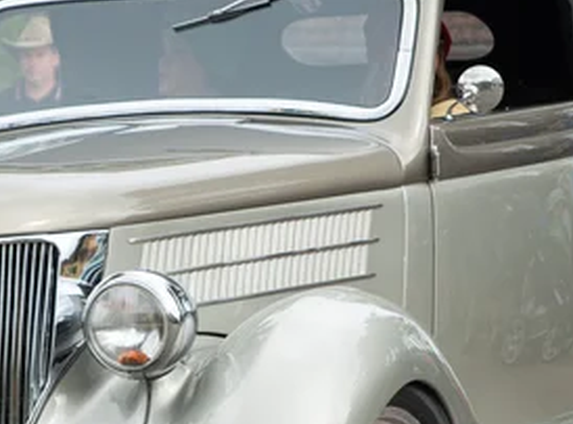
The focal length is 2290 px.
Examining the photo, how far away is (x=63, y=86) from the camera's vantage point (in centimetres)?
747

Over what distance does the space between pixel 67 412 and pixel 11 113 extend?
187 cm

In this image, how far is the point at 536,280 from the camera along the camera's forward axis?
746 centimetres

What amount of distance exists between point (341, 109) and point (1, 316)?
5.12 ft

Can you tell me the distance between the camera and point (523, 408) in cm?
741

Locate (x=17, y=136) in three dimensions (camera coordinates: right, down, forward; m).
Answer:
(-0.85, -0.24, 7.26)

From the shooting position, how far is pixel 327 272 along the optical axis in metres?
6.57

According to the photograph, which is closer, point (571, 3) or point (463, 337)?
point (463, 337)

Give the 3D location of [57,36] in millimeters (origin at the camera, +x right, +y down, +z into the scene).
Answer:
(-763, -585, 7640)

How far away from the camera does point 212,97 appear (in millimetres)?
7202

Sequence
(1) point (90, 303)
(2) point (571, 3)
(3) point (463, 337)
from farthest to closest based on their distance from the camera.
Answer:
(2) point (571, 3) > (3) point (463, 337) > (1) point (90, 303)

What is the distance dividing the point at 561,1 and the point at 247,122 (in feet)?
6.45

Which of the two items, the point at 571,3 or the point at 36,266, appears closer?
the point at 36,266

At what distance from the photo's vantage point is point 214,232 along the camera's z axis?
6.32 m

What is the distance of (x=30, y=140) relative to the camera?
6.98 m

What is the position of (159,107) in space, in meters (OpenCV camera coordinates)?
(-0.40, -0.33, 7.21)

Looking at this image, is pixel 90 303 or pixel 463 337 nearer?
pixel 90 303

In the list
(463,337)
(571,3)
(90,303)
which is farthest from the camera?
(571,3)

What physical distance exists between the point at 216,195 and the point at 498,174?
1305 mm

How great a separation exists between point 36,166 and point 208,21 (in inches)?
48.1

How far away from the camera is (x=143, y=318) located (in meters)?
5.83

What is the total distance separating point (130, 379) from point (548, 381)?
6.86ft

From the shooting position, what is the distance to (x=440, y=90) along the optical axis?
736 centimetres
